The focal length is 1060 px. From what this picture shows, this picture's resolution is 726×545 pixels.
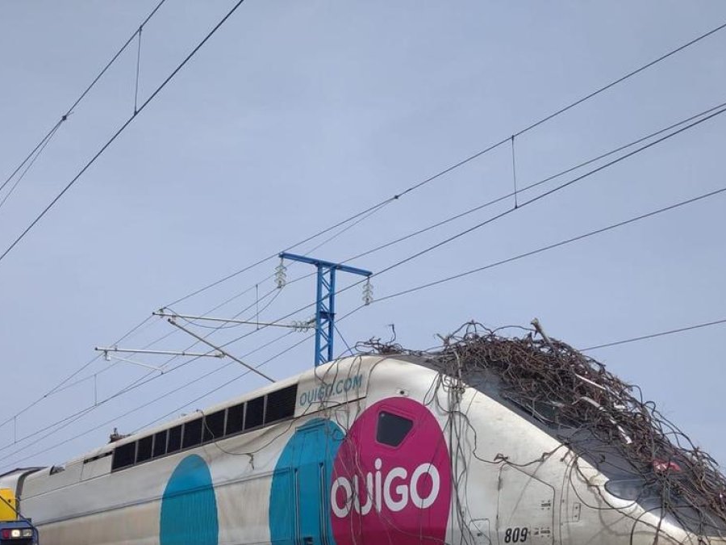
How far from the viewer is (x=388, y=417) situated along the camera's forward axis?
11.4m

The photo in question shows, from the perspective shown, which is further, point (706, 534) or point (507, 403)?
point (507, 403)

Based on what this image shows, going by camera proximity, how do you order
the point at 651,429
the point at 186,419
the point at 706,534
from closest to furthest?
the point at 706,534
the point at 651,429
the point at 186,419

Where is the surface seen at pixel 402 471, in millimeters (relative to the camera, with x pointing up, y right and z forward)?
(-2045, 410, 10898)

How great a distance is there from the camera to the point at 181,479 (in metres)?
15.1

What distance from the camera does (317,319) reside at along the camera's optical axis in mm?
28798

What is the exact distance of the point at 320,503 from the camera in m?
11.9

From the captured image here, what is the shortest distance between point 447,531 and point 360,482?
1.44 metres

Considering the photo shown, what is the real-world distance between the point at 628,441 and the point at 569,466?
96 centimetres

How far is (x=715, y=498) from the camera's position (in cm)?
926

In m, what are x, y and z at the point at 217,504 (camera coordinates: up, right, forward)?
(-3.03, -1.90, 13.98)

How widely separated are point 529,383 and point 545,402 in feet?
1.19

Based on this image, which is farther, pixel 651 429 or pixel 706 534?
pixel 651 429

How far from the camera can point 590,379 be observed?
1120cm

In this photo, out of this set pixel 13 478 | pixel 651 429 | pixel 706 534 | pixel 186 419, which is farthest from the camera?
pixel 13 478

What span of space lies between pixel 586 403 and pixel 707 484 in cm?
150

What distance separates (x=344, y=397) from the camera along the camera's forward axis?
12.3 meters

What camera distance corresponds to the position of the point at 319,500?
472 inches

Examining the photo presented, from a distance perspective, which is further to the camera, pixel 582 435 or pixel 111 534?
pixel 111 534

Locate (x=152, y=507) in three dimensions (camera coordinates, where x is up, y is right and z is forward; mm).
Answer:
(-3483, -3125, 15890)

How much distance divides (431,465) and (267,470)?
10.4 feet

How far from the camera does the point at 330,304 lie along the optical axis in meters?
29.3

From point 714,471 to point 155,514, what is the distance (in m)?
8.76
